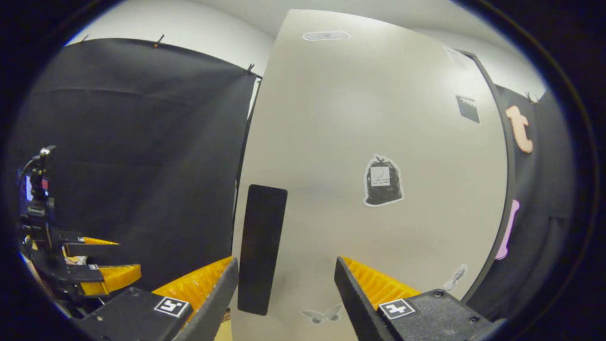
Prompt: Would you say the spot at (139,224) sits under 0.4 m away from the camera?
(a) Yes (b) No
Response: (b)

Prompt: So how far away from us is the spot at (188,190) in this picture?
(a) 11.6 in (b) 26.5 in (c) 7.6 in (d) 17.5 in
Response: (b)

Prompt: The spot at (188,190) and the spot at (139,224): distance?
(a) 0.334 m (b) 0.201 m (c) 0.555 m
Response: (a)

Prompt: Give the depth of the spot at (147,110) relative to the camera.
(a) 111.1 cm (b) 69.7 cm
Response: (b)

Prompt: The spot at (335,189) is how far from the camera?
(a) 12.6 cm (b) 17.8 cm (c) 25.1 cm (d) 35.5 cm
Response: (b)

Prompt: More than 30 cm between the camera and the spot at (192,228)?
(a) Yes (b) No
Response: (a)

